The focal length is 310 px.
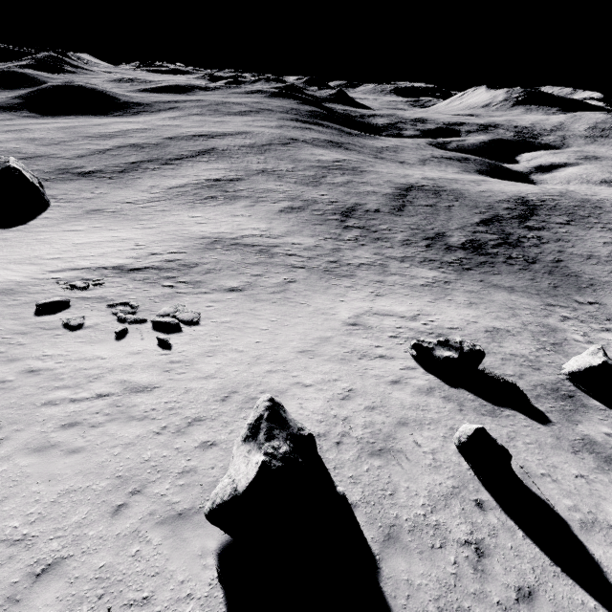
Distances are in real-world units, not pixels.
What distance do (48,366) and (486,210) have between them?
173 ft

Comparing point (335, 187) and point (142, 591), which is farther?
point (335, 187)

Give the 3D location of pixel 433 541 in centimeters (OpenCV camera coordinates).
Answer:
(306, 564, 732)

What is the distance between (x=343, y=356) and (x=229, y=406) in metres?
6.31

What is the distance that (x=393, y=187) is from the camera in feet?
168

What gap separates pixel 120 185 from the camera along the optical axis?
4850cm

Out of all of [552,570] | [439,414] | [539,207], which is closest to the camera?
[552,570]

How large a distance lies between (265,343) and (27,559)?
9874 millimetres

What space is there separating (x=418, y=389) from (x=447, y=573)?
7061mm

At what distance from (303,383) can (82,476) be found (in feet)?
23.6

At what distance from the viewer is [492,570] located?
6.98 m

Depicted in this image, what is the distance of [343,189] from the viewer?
48500mm

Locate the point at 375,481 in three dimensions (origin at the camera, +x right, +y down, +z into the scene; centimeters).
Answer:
(194, 492, 858)

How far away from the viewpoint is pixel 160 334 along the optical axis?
46.2 feet

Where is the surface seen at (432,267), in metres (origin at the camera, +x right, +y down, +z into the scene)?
(12.81, -3.92, 30.94)

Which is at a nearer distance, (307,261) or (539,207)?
(307,261)

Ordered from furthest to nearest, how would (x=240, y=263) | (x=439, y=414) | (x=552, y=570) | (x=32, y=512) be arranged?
(x=240, y=263) → (x=439, y=414) → (x=552, y=570) → (x=32, y=512)

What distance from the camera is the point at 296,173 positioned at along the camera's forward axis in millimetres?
54719

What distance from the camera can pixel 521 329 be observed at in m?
22.4

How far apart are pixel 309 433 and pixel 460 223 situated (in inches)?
1669

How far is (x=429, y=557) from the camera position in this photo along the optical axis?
23.0 feet

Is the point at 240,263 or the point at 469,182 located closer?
the point at 240,263

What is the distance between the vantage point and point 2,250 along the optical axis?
22609 millimetres
